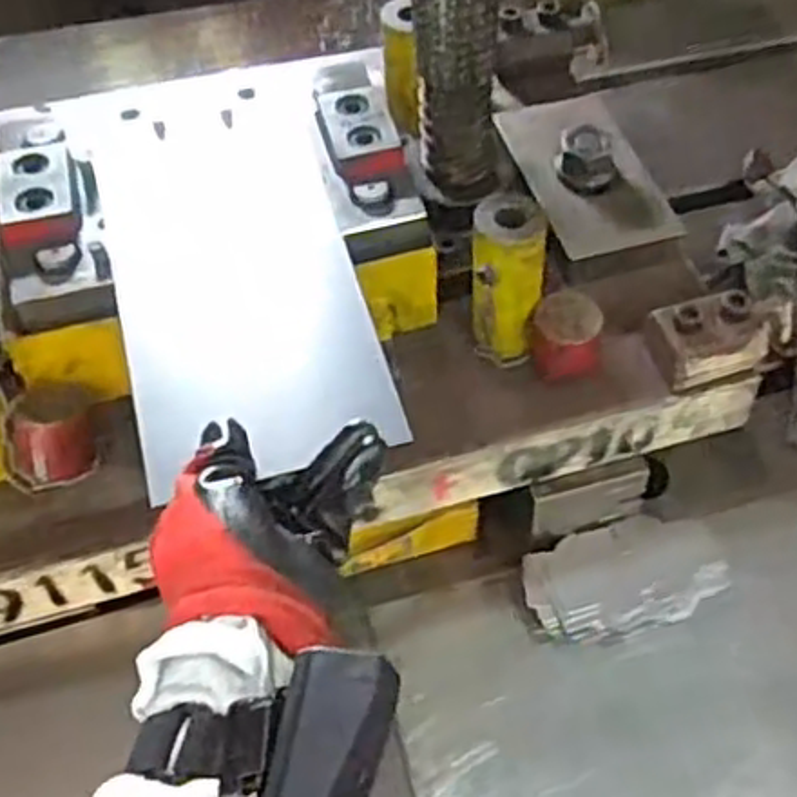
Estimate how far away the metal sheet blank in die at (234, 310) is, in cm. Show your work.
Opposite edges: (175, 124), (263, 477)
Physical size ≈ 19.2 cm
Size in pixels = √((263 − 175)² + (477 − 124)²) = 364 px
Focal length ≈ 1040 px
Distance from the camera = focal length × physical size ÷ size in pixels = 1040 × 19.2 ÷ 364 = 54.9 cm
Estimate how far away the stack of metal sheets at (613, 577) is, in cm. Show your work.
Opposite edges: (526, 607), (721, 549)
Physical size ≈ 12.9 cm
Size in pixels = √((721 − 526)² + (607 − 549)²) = 203 px
Distance from the camera = focal length × physical size ÷ size in pixels = 1040 × 12.9 ÷ 203 = 66.1 cm
